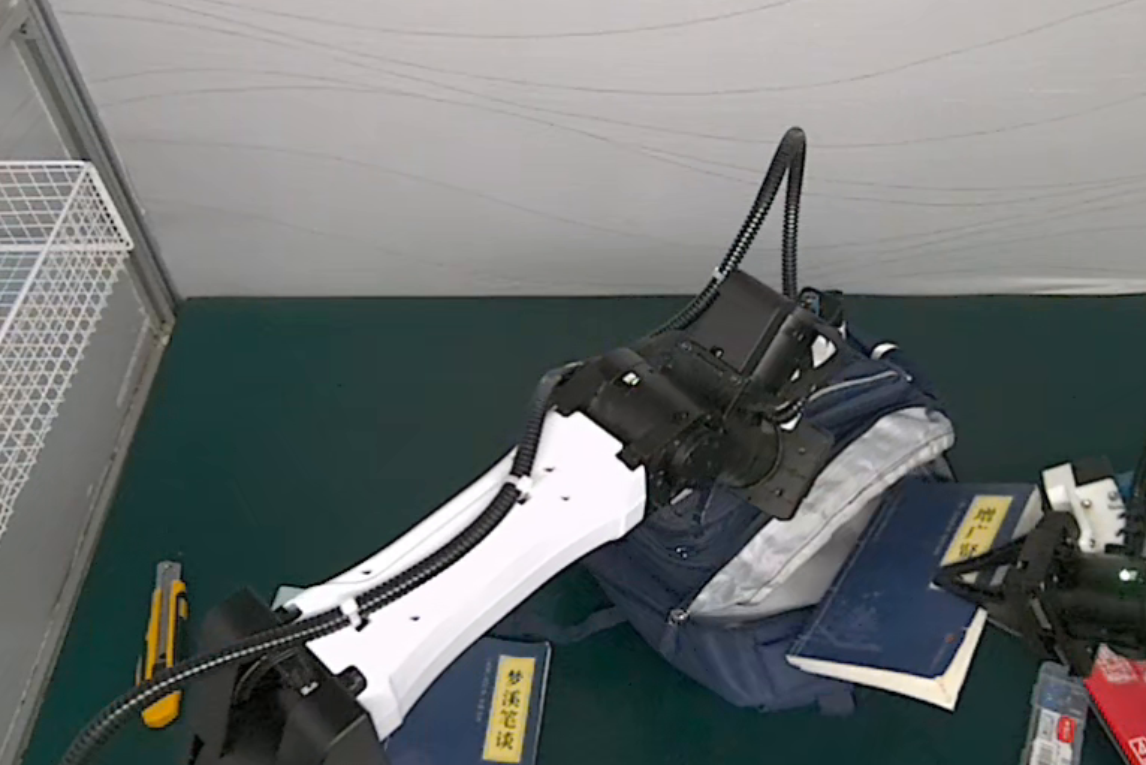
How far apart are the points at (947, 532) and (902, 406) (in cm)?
10.0
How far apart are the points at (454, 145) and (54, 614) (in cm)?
59.5
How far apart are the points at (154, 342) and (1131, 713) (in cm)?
107.7
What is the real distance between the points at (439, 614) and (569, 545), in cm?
7.9
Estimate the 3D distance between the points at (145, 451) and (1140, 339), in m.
1.089
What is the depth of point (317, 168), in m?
1.123
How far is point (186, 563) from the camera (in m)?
1.014
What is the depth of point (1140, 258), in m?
1.237
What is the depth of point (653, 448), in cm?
55.3
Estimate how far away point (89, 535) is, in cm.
109.7
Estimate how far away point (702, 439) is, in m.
0.575
